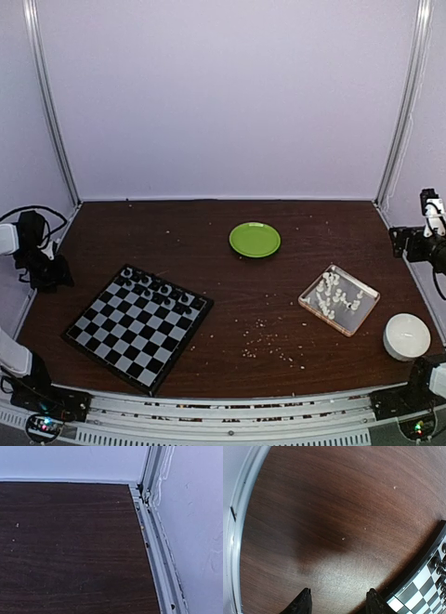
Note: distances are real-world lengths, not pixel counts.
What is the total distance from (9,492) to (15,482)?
0.037m

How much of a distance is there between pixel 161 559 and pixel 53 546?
18.2cm

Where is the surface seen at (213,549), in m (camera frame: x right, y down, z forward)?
(0.146, 0.028, 0.371)

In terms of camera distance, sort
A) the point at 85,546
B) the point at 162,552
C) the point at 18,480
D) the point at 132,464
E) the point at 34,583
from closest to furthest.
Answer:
1. the point at 34,583
2. the point at 85,546
3. the point at 162,552
4. the point at 18,480
5. the point at 132,464

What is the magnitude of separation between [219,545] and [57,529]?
0.855ft

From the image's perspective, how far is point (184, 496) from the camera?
1.532 feet

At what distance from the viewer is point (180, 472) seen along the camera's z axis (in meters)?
0.481

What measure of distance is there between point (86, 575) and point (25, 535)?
125 millimetres

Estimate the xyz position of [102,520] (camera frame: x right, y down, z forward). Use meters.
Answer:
(-0.016, -0.016, 0.488)

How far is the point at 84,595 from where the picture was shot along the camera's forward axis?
374 mm

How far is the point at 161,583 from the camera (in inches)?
16.45

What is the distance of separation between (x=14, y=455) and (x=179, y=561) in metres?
0.385

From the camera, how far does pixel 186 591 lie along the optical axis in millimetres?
427

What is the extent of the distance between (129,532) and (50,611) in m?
0.202

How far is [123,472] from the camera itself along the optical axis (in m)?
0.594

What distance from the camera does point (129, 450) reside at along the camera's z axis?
1.831 ft

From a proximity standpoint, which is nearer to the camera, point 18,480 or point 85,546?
point 85,546

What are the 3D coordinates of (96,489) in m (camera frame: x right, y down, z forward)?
(-0.029, -0.082, 0.550)

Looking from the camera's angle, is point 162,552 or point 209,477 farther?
point 162,552

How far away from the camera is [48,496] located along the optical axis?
20.21 inches

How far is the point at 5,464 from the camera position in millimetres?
534

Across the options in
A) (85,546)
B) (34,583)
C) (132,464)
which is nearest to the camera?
(34,583)

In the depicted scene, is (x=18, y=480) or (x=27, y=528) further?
(x=18, y=480)
